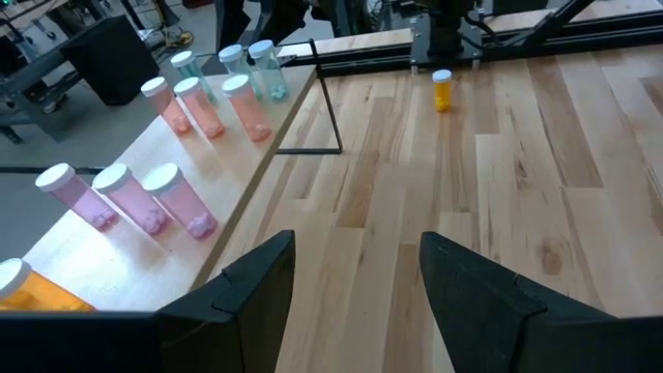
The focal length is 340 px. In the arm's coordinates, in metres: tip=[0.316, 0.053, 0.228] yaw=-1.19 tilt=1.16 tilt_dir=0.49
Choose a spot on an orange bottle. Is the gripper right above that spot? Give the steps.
Orange bottle: pixel (28, 291)
Going straight down, the gripper lands: below the picture
Gap right in the picture ~ -0.209 m
Gap up in the picture ~ 0.035 m
Picture right, in the arm's axes = (cos(yaw), sin(yaw)) = (cos(-1.19), sin(-1.19)) = (0.372, -0.928)
Picture up, in the arm's axes = (-sin(yaw), cos(yaw)) = (0.928, 0.372)
Move = gap right * picture right + gap up * picture up = -0.209 * (0.372, -0.928) + 0.035 * (0.928, 0.372) = (-0.045, 0.207) m
Goal = tip + move = (0.316, 0.053) + (-0.045, 0.207) = (0.271, 0.260) m
Distance to move = sqrt((-0.045)**2 + 0.207**2) = 0.212 m
Lined up (within 0.02 m)? 0.212 >= 0.02, so no
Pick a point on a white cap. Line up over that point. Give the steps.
White cap: pixel (56, 176)
Going straight down, the gripper lands: below the picture
Gap right in the picture ~ -0.240 m
Gap up in the picture ~ 0.129 m
Picture right, in the arm's axes = (cos(yaw), sin(yaw)) = (cos(-1.19), sin(-1.19)) = (0.372, -0.928)
Picture up, in the arm's axes = (-sin(yaw), cos(yaw)) = (0.928, 0.372)
Move = gap right * picture right + gap up * picture up = -0.240 * (0.372, -0.928) + 0.129 * (0.928, 0.372) = (0.030, 0.271) m
Goal = tip + move = (0.316, 0.053) + (0.030, 0.271) = (0.346, 0.324) m
Distance to move = sqrt(0.030**2 + 0.271**2) = 0.273 m
Already lined up (within 0.02 m)? 0.273 >= 0.02, so no
